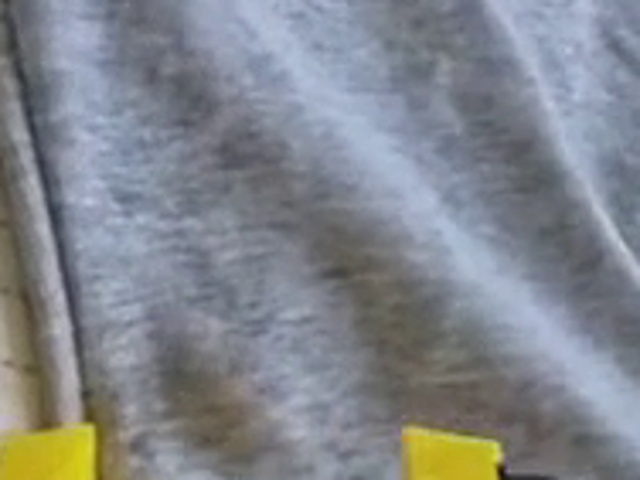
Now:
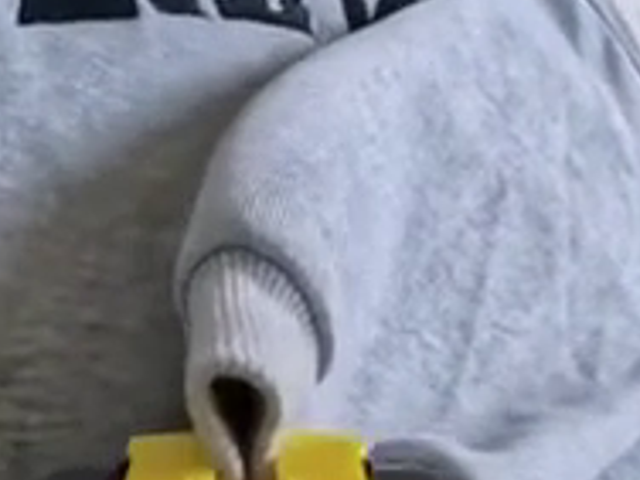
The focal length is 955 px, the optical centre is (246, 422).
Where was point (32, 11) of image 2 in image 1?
out of view
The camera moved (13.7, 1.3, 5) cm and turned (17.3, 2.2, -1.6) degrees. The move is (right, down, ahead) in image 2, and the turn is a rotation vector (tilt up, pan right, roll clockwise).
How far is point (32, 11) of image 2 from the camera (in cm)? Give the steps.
Match in image 1: out of view, so can't triangulate
Depth by eye ≈ 28.5 cm
